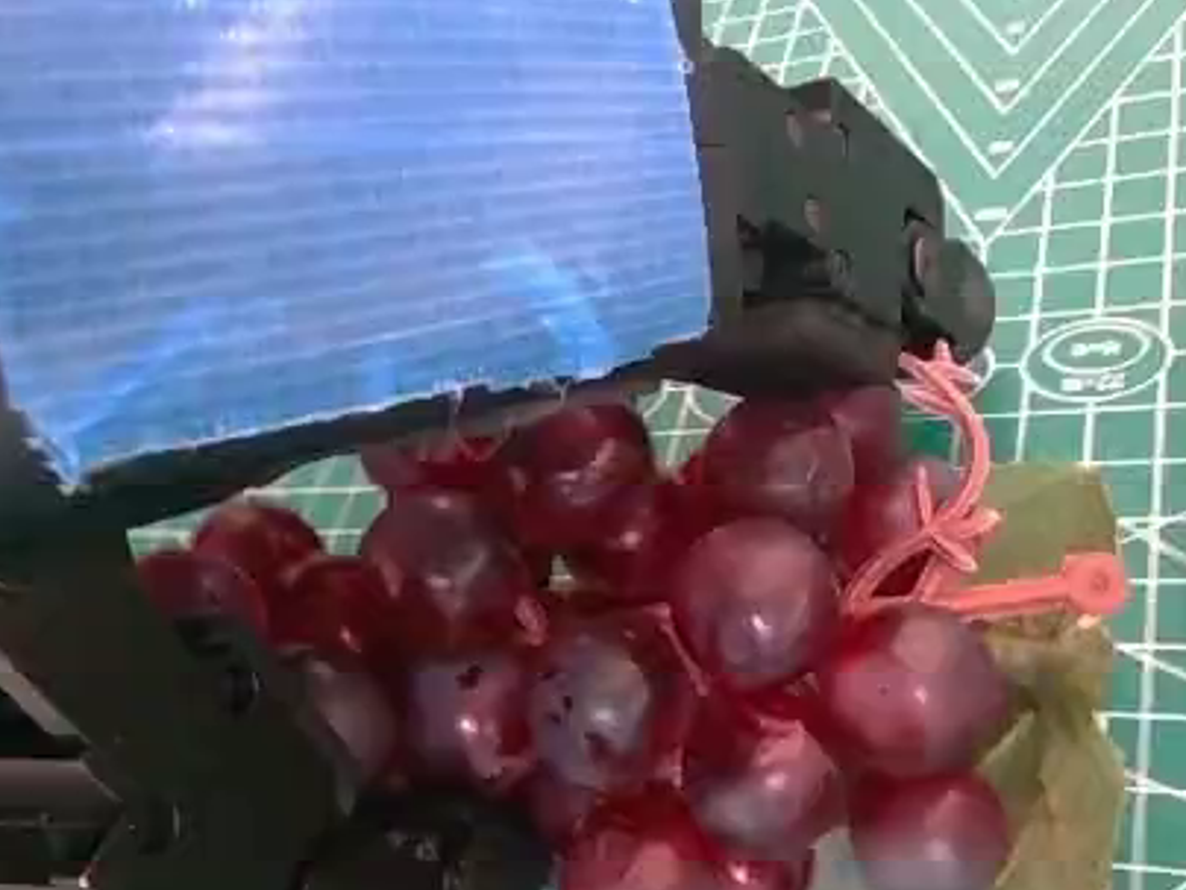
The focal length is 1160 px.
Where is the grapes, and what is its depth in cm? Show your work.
Location: (723, 671)
Opposite edges: (687, 642), (827, 561)
Size in the image = sqrt((827 - 687)^2 + (642 - 561)^2) = 162 px
Actual size ≈ 1.6 cm
Depth = focal length * actual size / size in the image = 1160 * 1.6 / 162 = 11.5 cm
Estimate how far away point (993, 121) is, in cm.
21.8
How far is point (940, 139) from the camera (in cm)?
22.0
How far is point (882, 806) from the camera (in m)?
0.11
